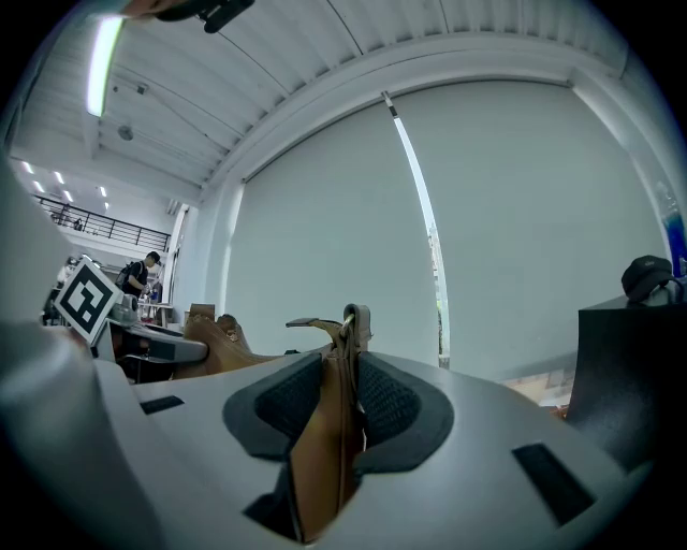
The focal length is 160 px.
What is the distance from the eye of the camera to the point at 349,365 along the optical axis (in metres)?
0.097

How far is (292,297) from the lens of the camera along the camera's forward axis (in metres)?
0.921

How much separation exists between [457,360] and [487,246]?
0.447m

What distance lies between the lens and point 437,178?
24.76 inches

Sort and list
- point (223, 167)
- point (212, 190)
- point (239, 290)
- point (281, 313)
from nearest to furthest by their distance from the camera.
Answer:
1. point (281, 313)
2. point (239, 290)
3. point (223, 167)
4. point (212, 190)

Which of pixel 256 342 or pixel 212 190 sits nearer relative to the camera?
pixel 256 342

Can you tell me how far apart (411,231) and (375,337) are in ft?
1.606

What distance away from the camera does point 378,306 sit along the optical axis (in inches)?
27.10

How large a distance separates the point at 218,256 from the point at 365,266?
1444mm

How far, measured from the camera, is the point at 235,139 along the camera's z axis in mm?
1265

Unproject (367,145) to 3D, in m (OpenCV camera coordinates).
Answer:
(0.136, -0.782, 0.852)

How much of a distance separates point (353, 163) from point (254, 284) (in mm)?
1070

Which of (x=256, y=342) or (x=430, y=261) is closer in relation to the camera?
(x=430, y=261)

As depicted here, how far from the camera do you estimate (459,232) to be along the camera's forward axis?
22.12 inches

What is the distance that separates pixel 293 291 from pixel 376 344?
0.545 m

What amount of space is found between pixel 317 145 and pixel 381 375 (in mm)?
1468

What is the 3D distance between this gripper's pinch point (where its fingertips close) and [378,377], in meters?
0.037

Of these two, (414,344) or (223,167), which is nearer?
(414,344)

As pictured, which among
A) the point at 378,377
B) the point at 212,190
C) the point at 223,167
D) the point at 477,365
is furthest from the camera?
the point at 212,190

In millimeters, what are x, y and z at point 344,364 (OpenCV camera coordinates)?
(-1, 60, 97)

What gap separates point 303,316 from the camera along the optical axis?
2.830 feet

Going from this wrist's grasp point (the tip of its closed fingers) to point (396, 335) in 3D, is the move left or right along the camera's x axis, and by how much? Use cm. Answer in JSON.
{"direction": "right", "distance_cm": 21.9}

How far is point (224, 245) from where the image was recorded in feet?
4.545

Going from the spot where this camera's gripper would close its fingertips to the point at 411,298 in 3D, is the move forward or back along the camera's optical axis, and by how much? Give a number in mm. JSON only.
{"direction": "forward", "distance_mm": 524}

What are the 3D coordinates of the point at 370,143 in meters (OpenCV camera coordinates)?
(0.155, -0.793, 0.843)

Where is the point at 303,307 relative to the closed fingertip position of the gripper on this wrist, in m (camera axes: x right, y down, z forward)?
(-0.228, 0.146, 0.766)

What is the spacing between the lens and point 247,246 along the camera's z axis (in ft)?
4.133
